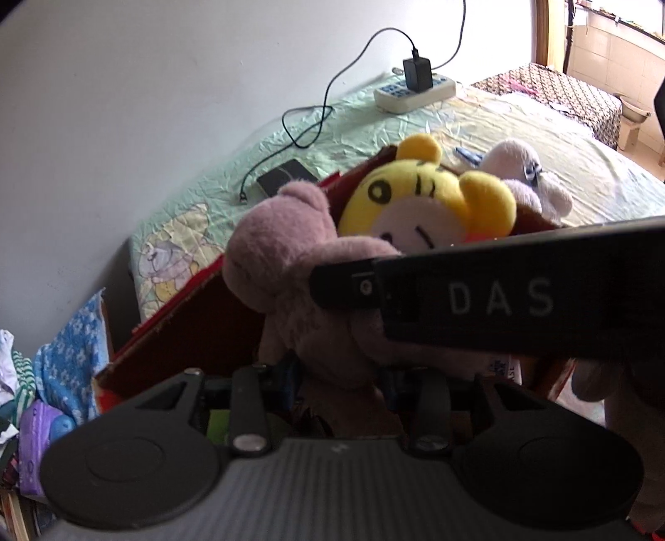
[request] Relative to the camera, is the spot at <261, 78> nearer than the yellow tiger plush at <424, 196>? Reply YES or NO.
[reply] NO
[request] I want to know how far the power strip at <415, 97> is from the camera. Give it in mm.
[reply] 506 millimetres from the camera.
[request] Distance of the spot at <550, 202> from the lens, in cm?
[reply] Looks like 28.7 centimetres.
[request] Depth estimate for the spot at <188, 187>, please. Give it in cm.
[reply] It's about 53.5 centimetres away.
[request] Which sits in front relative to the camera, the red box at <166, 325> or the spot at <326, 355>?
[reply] The spot at <326, 355> is nearer.
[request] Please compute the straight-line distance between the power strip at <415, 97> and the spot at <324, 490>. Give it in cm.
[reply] Approximately 61.1 centimetres.
